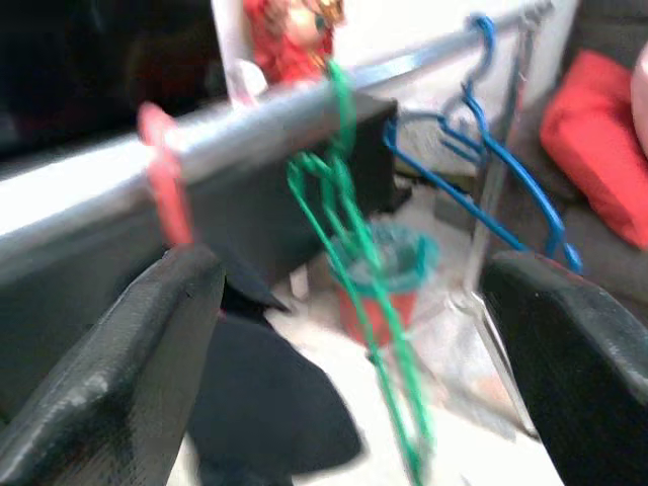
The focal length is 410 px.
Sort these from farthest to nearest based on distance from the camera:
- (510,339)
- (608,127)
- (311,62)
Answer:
(311,62) > (608,127) > (510,339)

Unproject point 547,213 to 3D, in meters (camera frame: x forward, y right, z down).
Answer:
(0.356, 0.193, -0.024)

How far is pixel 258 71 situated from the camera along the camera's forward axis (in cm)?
101.5

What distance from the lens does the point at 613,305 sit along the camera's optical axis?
0.225 ft

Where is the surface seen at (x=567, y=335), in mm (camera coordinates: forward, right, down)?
(68, 41, 16)

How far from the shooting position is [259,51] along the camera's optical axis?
1.11m

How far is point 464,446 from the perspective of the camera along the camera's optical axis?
88.5cm

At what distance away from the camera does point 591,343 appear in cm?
6.3

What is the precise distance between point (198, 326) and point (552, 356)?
0.07 metres

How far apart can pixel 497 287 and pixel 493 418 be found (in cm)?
99.1

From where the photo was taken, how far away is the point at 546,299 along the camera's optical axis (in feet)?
0.24

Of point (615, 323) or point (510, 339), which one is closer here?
point (615, 323)

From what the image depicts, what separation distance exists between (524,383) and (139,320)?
0.242 feet

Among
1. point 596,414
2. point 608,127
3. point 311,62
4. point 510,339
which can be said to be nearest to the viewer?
point 596,414

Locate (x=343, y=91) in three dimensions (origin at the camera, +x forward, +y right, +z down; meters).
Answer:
(0.213, 0.009, -0.078)

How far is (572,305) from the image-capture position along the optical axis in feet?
0.23

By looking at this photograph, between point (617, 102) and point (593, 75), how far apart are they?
5.23 inches

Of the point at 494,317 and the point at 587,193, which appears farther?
the point at 587,193

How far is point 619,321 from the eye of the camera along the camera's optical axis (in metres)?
0.07

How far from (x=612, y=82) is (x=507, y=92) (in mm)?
376

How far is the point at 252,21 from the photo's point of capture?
1.08 metres

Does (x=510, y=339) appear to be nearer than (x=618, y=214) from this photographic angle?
Yes

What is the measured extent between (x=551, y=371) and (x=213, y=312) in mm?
71
